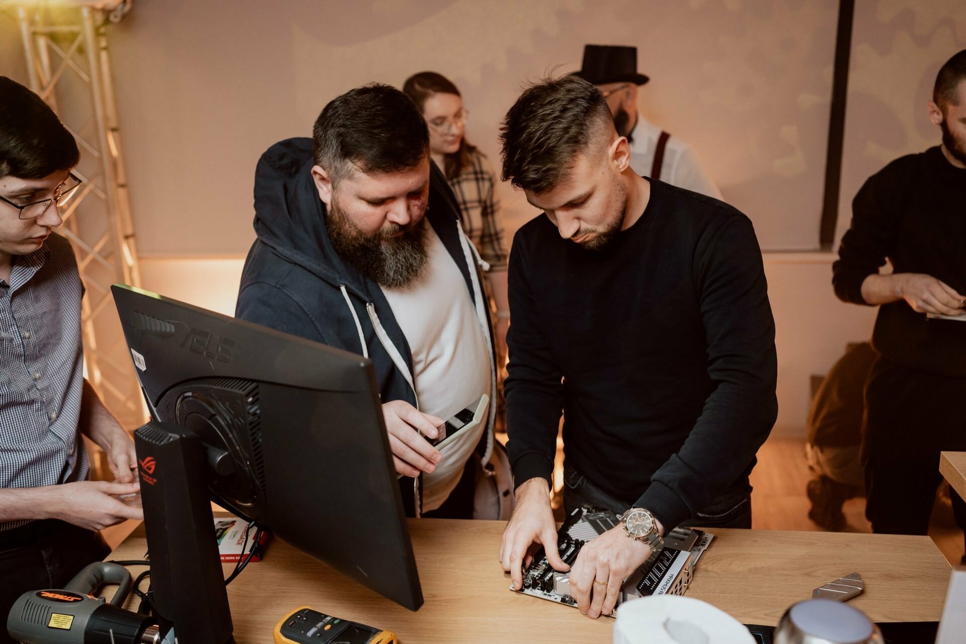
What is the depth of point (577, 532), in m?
1.158
